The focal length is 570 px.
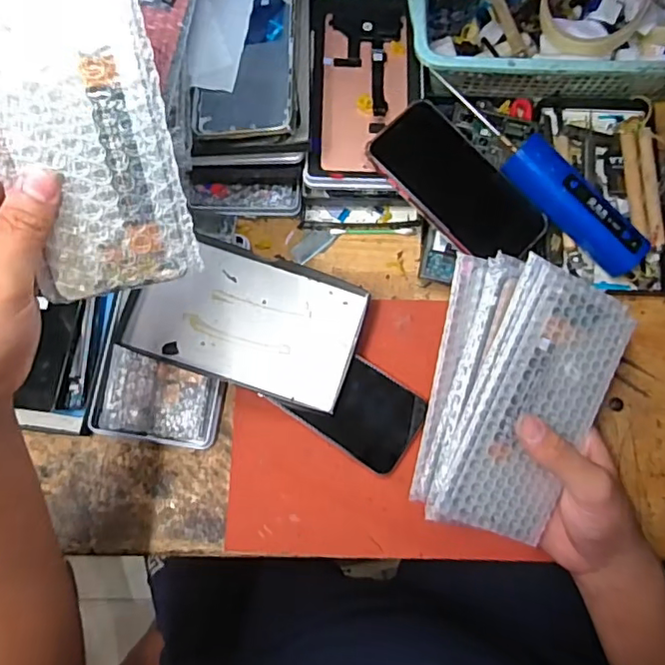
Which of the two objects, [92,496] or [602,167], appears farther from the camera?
[602,167]

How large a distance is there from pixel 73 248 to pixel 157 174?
0.06 meters

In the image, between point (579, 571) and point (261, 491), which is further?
point (261, 491)

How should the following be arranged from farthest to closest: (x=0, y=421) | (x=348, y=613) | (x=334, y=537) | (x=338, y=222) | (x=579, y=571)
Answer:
1. (x=348, y=613)
2. (x=338, y=222)
3. (x=334, y=537)
4. (x=579, y=571)
5. (x=0, y=421)

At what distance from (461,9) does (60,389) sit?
485 mm

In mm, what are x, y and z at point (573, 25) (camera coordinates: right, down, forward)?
(209, -265, 485)

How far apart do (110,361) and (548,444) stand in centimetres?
33.7

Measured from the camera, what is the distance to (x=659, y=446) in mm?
440

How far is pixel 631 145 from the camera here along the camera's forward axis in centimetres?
48.7

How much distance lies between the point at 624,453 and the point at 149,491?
0.38 m

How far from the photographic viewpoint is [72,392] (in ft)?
1.50

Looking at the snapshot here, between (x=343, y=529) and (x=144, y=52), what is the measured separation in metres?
0.34

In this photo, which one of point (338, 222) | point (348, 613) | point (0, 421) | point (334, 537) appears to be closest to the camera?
point (0, 421)

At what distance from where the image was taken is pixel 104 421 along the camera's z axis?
0.45 meters

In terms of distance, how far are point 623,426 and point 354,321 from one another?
0.754 feet

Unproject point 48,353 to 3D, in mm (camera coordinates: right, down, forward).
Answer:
(-227, 17, 455)

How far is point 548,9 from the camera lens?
0.48 metres

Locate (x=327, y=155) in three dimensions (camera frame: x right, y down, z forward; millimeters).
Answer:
(-4, -145, 463)

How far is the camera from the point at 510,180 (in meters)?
0.46

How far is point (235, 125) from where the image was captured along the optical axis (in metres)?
0.42

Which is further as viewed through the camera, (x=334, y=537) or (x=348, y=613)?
(x=348, y=613)

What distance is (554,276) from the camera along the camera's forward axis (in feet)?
1.18

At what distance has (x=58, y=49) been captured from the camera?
0.904ft
